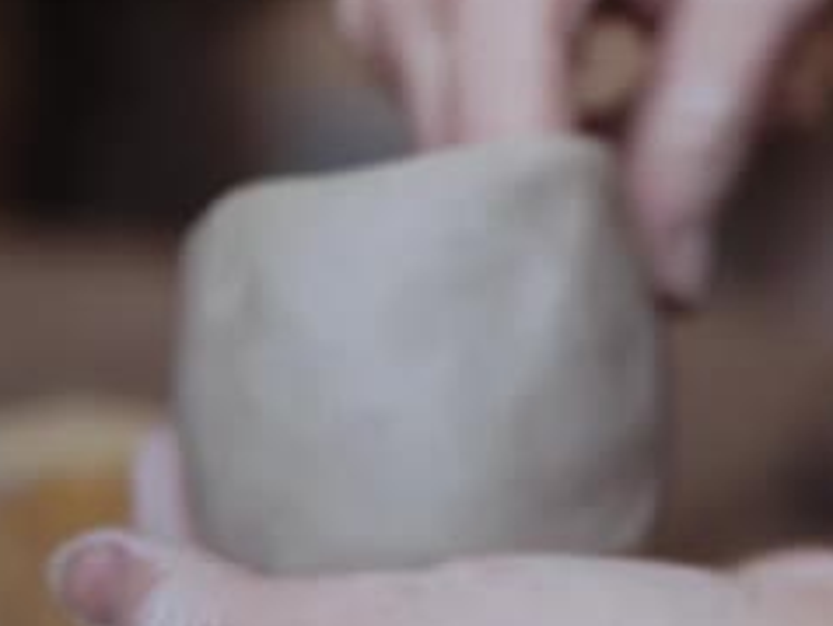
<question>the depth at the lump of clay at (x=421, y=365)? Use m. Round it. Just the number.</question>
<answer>0.55</answer>
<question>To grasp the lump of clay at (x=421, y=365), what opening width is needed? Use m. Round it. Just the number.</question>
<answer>0.09</answer>
